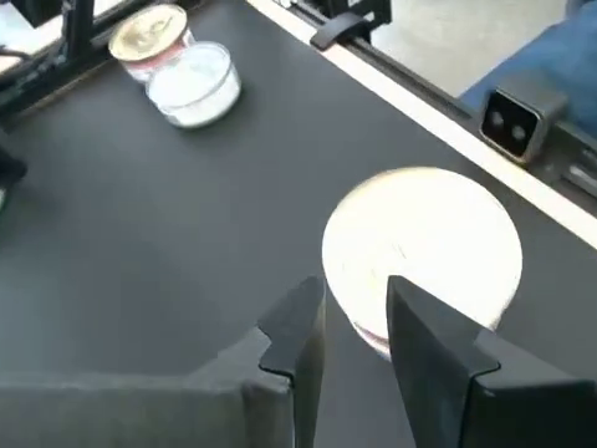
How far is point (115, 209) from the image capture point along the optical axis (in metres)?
0.363

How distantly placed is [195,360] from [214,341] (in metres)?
0.017

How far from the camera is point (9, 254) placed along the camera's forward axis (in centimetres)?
37.0

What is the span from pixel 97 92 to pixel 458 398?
50.7 cm

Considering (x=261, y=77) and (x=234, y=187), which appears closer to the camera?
(x=234, y=187)

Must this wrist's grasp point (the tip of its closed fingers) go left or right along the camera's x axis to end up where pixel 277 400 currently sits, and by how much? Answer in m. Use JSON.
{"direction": "left", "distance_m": 0.018}

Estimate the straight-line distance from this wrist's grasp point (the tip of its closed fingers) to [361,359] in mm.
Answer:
148

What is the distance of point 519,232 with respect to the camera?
0.254 metres

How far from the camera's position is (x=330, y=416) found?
0.230 meters

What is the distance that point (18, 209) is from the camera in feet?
1.308

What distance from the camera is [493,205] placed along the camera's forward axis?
17.5 centimetres

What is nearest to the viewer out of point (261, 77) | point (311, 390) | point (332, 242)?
point (311, 390)

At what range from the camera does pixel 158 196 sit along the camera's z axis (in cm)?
35.7

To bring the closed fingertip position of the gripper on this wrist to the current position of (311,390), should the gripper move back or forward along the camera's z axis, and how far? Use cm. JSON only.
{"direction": "back", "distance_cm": 3.7}

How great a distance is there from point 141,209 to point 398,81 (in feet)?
0.822

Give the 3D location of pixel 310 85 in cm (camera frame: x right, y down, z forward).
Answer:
(1.2, -13.0, 38.0)

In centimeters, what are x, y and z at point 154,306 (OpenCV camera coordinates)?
(-10.5, 6.1, 30.0)

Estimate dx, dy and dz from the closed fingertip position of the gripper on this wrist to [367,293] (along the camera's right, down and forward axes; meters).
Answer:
(0.014, 0.010, 0.065)

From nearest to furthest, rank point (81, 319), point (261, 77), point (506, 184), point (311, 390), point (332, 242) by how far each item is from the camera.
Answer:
point (311, 390) → point (332, 242) → point (506, 184) → point (81, 319) → point (261, 77)

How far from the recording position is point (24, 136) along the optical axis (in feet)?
1.510

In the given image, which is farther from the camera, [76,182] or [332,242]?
[76,182]

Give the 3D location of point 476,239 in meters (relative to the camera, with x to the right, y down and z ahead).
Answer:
(0.077, 0.007, 0.170)

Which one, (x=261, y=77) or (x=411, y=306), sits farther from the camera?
(x=261, y=77)

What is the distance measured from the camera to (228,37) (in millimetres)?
456

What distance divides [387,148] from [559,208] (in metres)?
0.128

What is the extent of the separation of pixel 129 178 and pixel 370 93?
231 mm

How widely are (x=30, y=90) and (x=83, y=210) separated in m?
0.208
